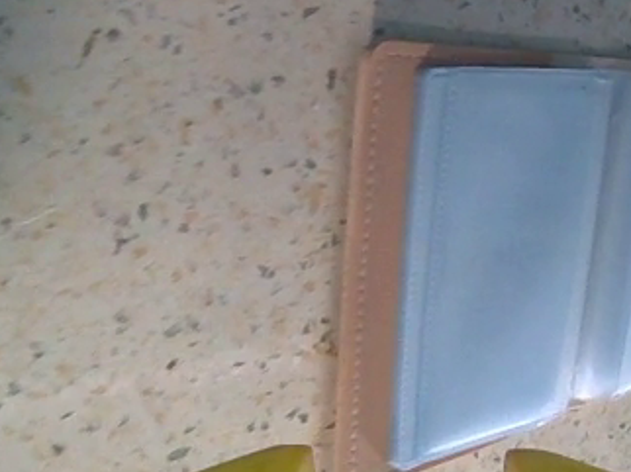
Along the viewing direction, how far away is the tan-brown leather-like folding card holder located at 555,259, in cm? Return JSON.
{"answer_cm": 19.1}
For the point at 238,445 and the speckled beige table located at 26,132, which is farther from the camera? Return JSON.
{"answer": "point at 238,445"}
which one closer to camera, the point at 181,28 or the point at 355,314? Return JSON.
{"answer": "point at 181,28"}
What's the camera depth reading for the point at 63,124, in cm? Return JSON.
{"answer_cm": 13.1}
